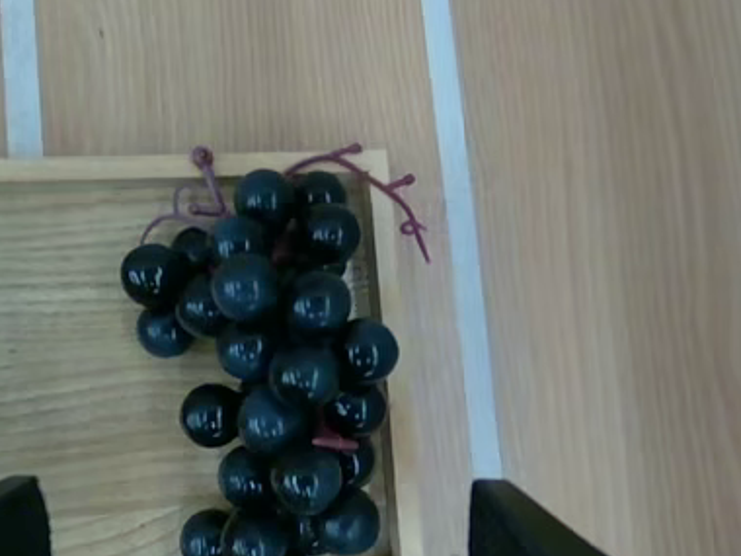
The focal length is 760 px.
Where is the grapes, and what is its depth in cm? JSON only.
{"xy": [272, 395], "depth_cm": 23.1}
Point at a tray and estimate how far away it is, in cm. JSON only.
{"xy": [10, 318], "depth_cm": 26.5}
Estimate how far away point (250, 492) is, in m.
0.243
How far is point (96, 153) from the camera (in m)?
0.284
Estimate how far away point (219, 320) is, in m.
0.237
